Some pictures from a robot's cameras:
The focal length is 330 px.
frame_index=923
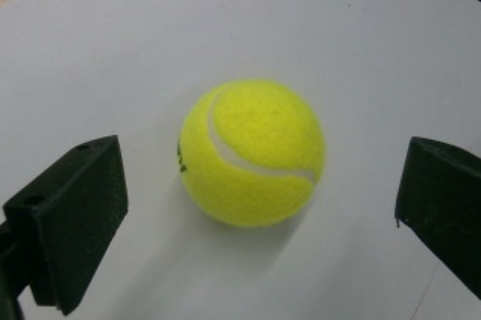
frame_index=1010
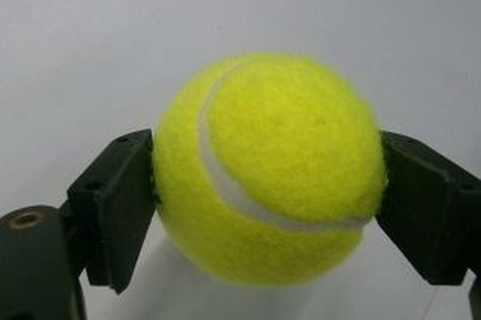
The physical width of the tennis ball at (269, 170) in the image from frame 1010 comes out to 0.067 m.
